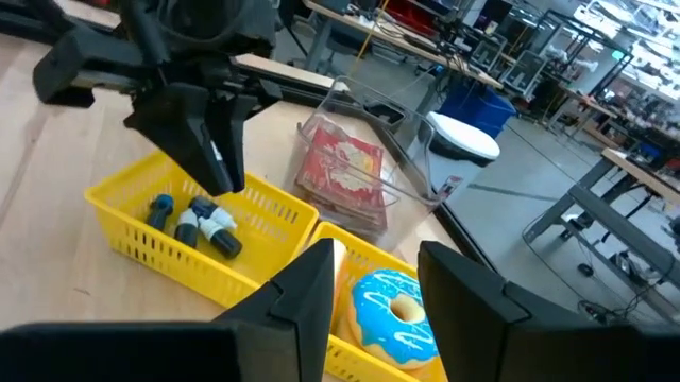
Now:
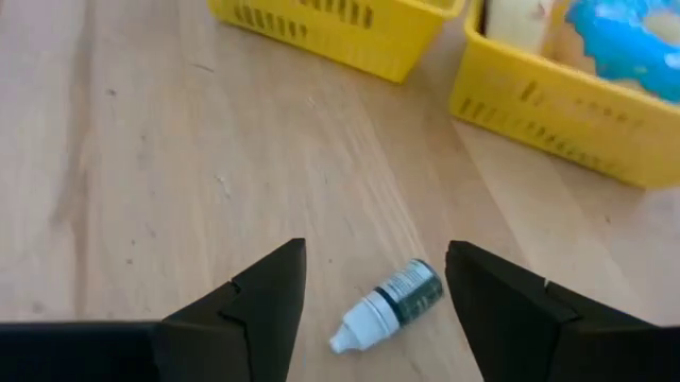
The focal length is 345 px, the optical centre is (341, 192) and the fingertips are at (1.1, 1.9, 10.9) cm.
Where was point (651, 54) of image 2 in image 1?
[388, 330]
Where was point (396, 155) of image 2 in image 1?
out of view
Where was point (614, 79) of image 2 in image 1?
[370, 342]
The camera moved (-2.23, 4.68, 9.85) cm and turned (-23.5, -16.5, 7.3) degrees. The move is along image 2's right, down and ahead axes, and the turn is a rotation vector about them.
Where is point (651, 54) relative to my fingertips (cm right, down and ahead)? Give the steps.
In image 1: (388, 330)
Lens distortion: small
With the camera's turn undone = (388, 330) rotated by (23.5, 16.5, -7.3) degrees = (499, 173)
Shift in x = 499 - 651 = -152 px
Pixels from centre = 499 - 341 = 158 px
Depth = (focal length * move right - pixels from centre * move ahead) / shift = (345 * (-2.23) - 158 * 9.85) / (-152) = (-769.35 - 1556.3) / (-152) = -2325.65 / (-152) = 15.3 cm
Right of the camera ≈ 13.9 cm
Down from the camera ≈ -6.2 cm
Offset = (right, down, depth) - fingertips = (13.9, -6.2, 15.3) - (1.1, 1.9, 10.9) = (12.8, -8.1, 4.4) cm
If I closed now, would that point be between the fingertips? no
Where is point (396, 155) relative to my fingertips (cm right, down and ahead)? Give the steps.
In image 1: out of view, so can't triangulate
Depth ≈ 18.1 cm
Right of the camera = (x - centre x) * depth / focal length = (396 - 341) * 18.1 / 345 = 2.9 cm
Down from the camera = (y - centre y) * depth / focal length = (155 - 192) * 18.1 / 345 = -1.9 cm
Offset = (right, down, depth) - fingertips = (2.9, -1.9, 18.1) - (1.1, 1.9, 10.9) = (1.8, -3.8, 7.2) cm
If I closed now, would that point be between the fingertips? no
